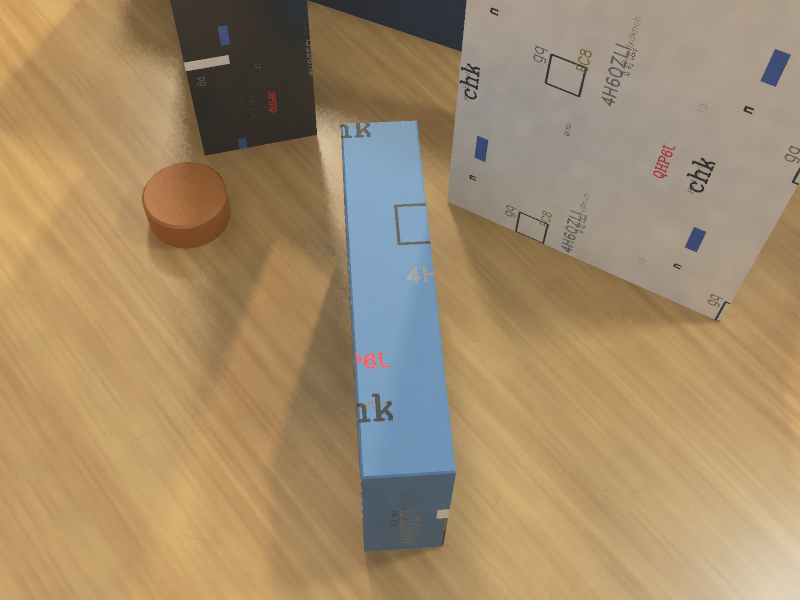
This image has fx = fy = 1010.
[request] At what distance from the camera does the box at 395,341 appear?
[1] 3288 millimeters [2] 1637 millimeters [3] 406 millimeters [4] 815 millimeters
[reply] [3] 406 millimeters
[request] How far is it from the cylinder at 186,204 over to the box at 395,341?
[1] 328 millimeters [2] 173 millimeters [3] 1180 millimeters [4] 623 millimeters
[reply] [2] 173 millimeters
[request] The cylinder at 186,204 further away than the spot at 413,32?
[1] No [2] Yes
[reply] [1] No
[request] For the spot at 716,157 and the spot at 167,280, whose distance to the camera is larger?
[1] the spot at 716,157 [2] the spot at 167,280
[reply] [2] the spot at 167,280
